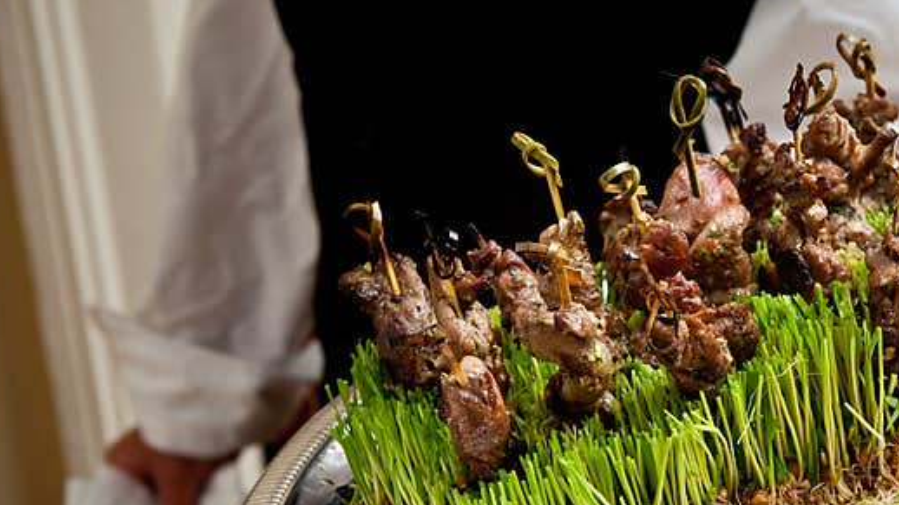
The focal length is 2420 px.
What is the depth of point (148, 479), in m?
1.286
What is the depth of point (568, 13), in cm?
106.5
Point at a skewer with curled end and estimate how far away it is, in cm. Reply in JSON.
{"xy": [564, 308], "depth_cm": 90.1}
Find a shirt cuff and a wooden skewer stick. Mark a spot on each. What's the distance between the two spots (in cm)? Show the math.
Shirt cuff: at (207, 389), depth ≈ 124.7 cm
Wooden skewer stick: at (554, 184), depth ≈ 89.5 cm
Difference across the image ≈ 20.6 cm
Depth difference = 124.7 - 89.5 = 35.2 cm
Distance = √(difference across the image² + depth difference²) = √(20.6² + 35.2²) = 40.8 cm
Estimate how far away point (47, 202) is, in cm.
146.8
